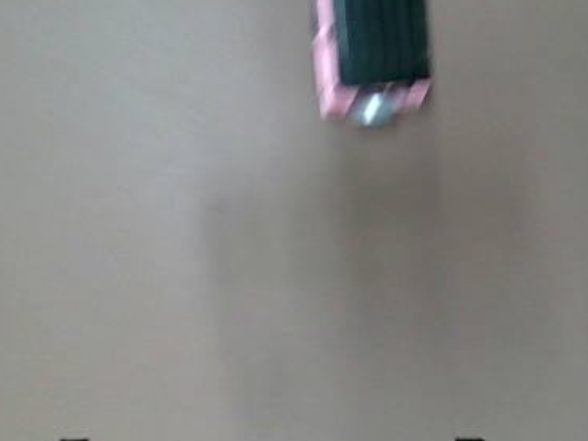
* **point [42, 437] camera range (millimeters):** 320
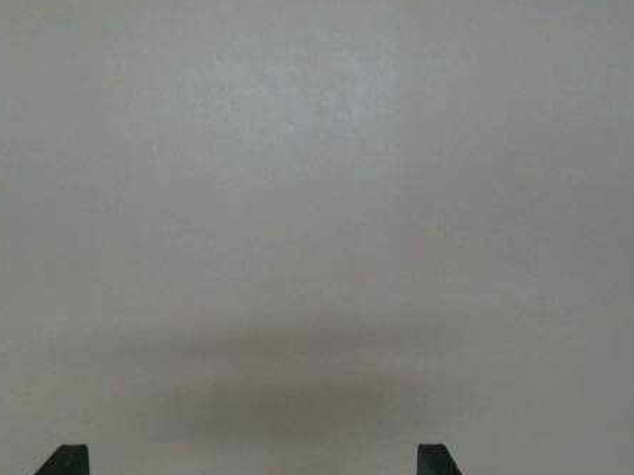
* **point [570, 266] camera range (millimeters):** 634
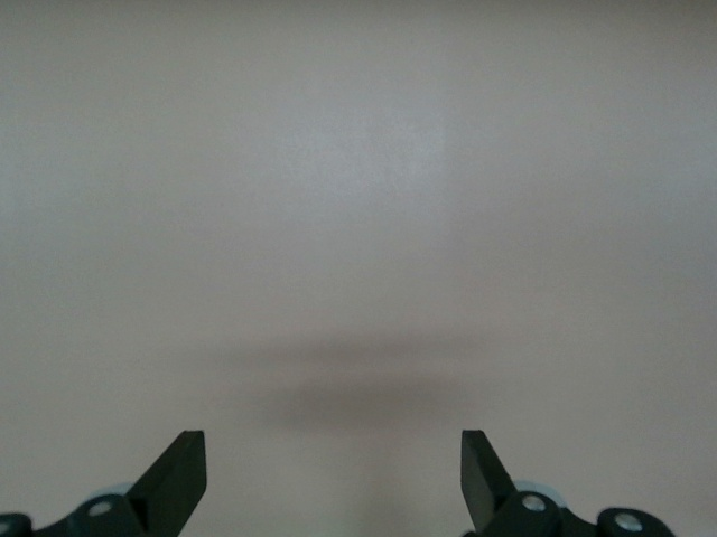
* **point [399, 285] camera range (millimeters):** 616
